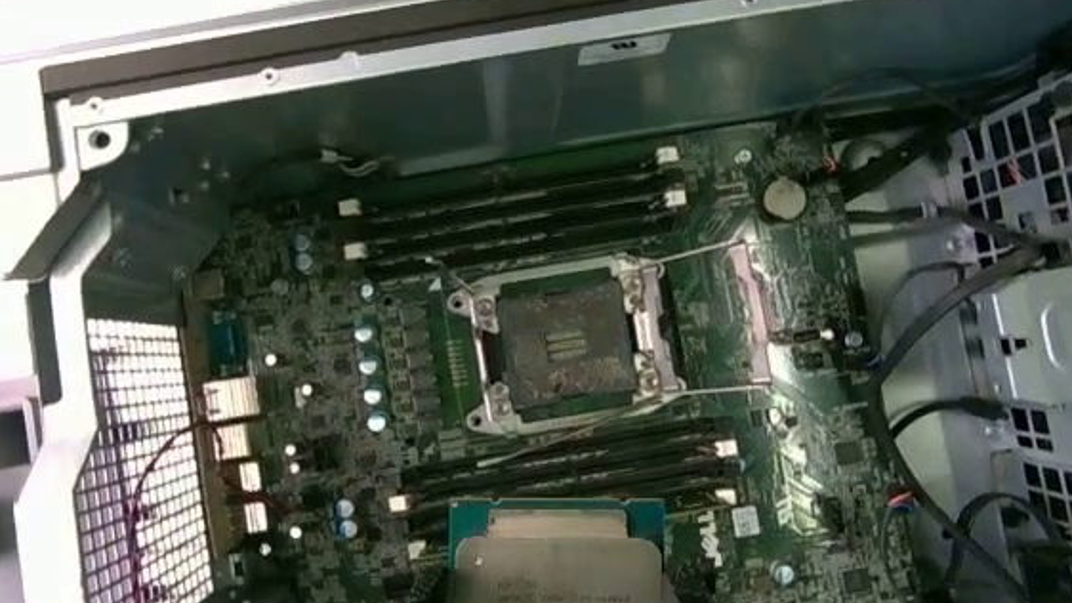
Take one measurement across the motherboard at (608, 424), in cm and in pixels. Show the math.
Real size ≈ 29.5 cm
Edges: (220, 463), (859, 399)
Size in the image = √((859 - 220)² + (463 - 399)²) = 642 px
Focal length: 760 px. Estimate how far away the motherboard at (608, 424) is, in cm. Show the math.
Depth = focal length · real size / size in the image = 760 · 29.5 / 642 = 34.9 cm
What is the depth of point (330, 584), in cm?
34.9
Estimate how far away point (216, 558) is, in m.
0.315
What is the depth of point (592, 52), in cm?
25.3
